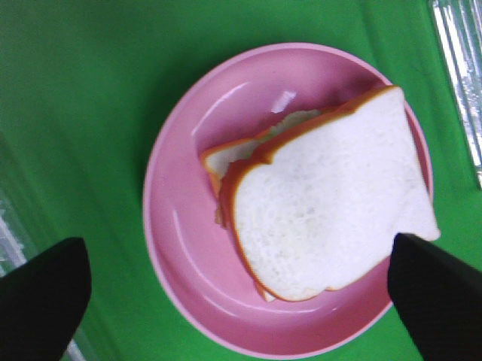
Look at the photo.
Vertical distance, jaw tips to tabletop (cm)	14.2
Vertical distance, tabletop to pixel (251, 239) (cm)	4.8
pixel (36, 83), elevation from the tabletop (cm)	0.0
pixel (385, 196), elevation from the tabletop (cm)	4.8
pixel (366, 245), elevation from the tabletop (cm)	4.8
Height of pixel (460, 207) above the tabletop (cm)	0.0
